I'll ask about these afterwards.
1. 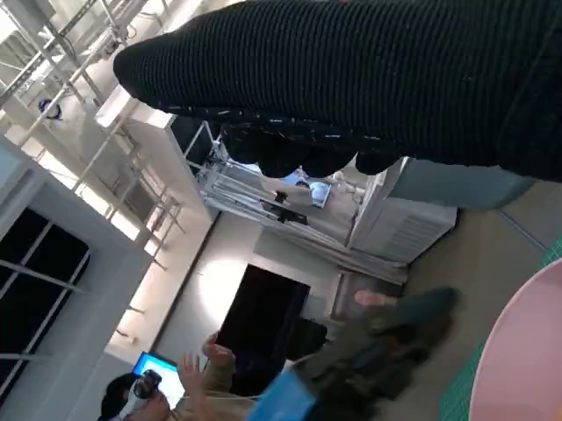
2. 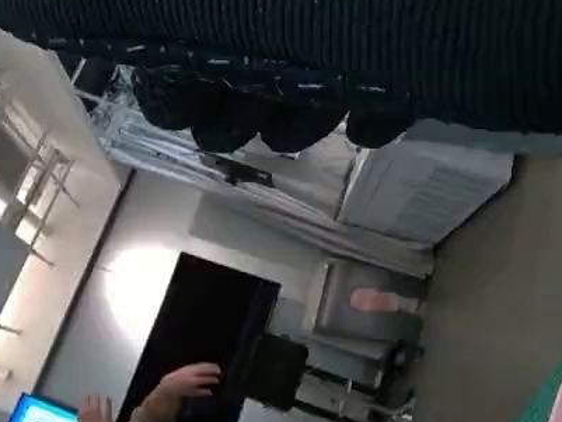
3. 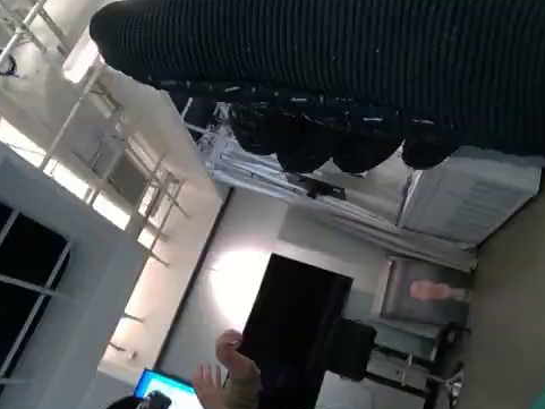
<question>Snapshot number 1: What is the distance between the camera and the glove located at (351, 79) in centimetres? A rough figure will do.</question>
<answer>around 8 cm</answer>
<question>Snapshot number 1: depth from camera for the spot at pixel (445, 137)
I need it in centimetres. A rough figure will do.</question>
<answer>around 8 cm</answer>
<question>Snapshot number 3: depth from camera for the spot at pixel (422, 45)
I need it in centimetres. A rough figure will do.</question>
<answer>around 6 cm</answer>
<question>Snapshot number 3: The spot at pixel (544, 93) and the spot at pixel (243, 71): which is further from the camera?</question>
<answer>the spot at pixel (243, 71)</answer>
